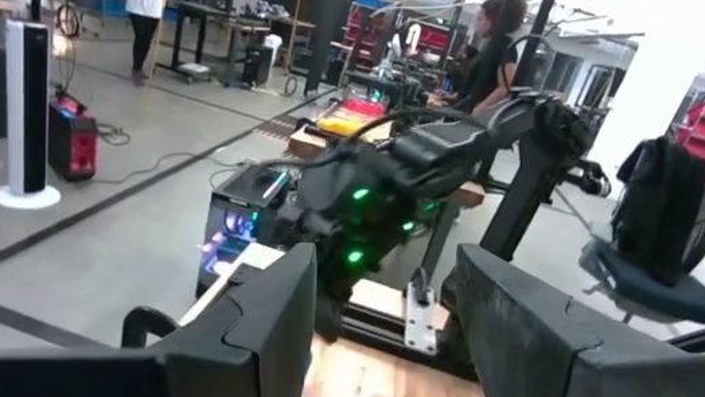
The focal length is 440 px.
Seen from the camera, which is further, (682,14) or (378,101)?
(682,14)

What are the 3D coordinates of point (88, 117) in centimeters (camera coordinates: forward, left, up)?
(246.6, 151.9, 46.4)

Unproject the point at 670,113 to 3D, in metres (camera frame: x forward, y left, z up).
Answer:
(4.622, -3.405, 0.908)

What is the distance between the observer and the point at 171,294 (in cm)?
191.4

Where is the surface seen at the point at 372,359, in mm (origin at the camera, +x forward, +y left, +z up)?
(653, -29, -240)

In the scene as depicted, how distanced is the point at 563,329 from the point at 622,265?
245.8cm

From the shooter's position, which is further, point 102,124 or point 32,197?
point 102,124

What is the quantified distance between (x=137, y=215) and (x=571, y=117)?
2391mm

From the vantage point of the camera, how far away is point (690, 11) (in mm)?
4323

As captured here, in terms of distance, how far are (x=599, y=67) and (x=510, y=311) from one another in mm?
5412

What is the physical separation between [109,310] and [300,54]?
13.674ft

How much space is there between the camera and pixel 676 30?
4.398m

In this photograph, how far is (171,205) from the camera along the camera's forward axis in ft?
8.557

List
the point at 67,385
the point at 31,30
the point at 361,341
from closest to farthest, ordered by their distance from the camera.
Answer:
the point at 67,385, the point at 361,341, the point at 31,30

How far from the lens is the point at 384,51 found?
2948mm

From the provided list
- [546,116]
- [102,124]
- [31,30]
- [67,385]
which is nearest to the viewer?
[67,385]

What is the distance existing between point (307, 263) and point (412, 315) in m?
0.686

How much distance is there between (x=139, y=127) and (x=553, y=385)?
4040mm

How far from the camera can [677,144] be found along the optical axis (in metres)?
2.106

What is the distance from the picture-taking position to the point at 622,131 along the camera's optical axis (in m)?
4.778

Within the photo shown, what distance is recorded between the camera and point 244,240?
1.829 metres

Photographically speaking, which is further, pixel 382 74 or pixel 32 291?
pixel 382 74

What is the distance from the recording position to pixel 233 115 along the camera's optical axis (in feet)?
15.183
